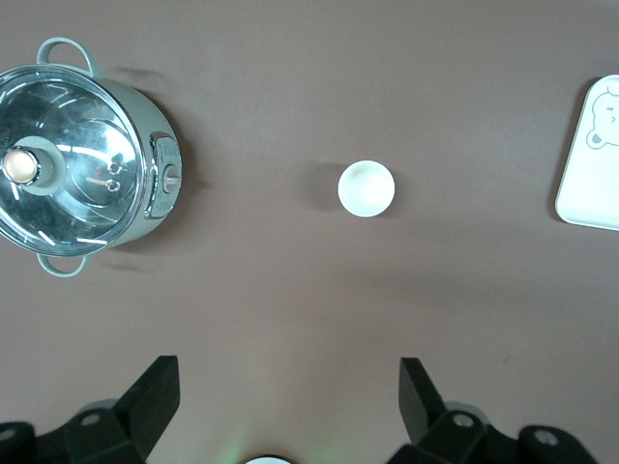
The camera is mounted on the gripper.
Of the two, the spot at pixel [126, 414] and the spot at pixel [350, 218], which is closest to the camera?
The spot at pixel [126, 414]
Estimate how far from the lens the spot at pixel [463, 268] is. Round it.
Roughly 62 centimetres
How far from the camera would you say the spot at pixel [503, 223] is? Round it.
Roughly 60 centimetres
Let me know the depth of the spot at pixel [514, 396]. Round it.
Roughly 66 centimetres
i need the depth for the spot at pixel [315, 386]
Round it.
Roughly 67 centimetres
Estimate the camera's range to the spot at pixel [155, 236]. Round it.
Roughly 63 centimetres
